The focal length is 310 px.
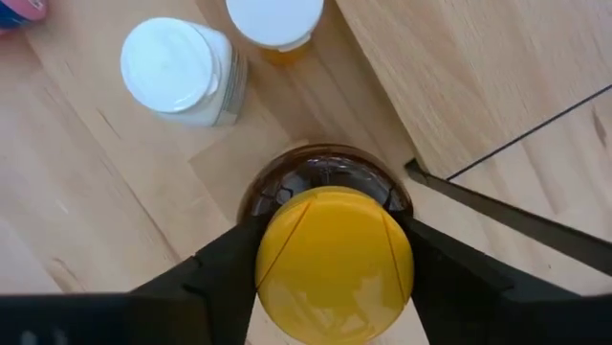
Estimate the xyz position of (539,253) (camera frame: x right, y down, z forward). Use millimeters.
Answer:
(171, 57, 223)

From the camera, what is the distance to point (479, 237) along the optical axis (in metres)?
0.222

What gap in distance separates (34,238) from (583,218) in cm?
39.7

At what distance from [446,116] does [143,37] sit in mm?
153

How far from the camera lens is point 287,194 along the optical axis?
0.378 ft

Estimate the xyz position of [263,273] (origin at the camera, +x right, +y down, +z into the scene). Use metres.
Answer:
(-0.011, 0.027, 0.086)

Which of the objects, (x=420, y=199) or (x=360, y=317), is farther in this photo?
(x=420, y=199)

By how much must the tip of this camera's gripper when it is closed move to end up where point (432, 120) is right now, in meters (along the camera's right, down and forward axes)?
(0.060, -0.048, 0.061)

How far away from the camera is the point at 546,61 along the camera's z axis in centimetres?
16.7

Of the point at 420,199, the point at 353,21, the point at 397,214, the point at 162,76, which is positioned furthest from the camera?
the point at 420,199

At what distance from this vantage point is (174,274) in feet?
0.212

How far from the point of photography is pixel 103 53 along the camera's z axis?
20.7 centimetres

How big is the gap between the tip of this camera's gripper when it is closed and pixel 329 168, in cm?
2.2

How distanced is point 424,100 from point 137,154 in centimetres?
19.0

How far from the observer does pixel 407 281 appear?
0.280ft

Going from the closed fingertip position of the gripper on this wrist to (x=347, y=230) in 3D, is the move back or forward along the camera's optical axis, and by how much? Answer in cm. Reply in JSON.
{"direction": "back", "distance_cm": 2.6}

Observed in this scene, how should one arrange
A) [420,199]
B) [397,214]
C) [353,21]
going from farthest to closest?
[420,199] → [353,21] → [397,214]

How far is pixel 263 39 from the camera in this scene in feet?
0.470

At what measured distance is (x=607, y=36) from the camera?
16.5 centimetres

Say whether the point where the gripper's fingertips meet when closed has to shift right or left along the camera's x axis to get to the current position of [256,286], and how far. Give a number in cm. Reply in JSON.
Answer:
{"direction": "left", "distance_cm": 2.4}

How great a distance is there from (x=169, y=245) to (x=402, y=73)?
0.634 ft

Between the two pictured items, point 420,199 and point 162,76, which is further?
point 420,199

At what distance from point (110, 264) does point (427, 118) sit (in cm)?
24.0

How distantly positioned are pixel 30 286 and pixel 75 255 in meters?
0.043

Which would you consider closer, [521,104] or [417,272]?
[417,272]

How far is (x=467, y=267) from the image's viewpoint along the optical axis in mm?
68

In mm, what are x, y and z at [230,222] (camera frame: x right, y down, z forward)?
(-52, 34, 222)
